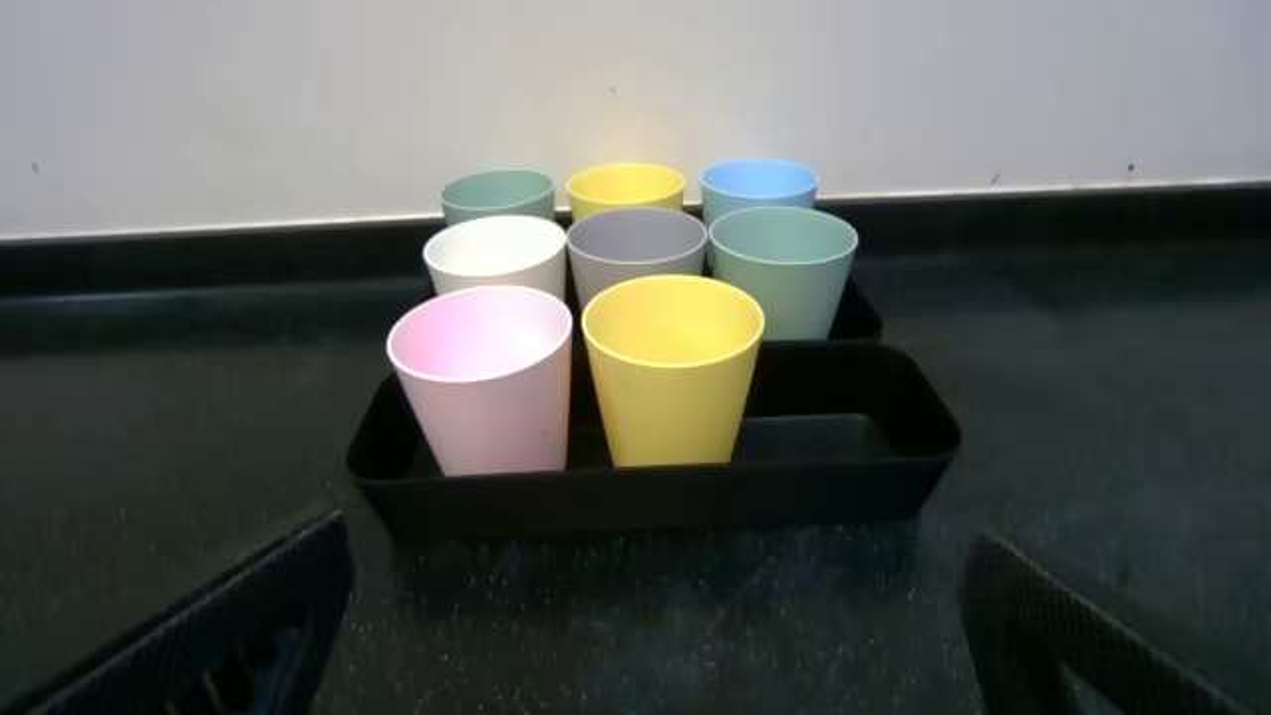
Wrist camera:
Answer right or left: where is the black tray at (848, 437) relative to the grey cup at (628, 241) in the photo?
Right
Taking the pink cup at (479, 344) as reference, does the black tray at (848, 437) lie to the right or left of it in the picture?
Right
Could you work out how the black tray at (848, 437) must move to reach the yellow cup at (672, 326), in terms of the camera's left/right, up/down and forward/back?
Left by 9.1 centimetres, then up by 5.5 centimetres, then back by 2.4 centimetres
Looking at the gripper camera image, is the pink cup at (479, 344) wider than 15 centimetres? (yes/no)
No
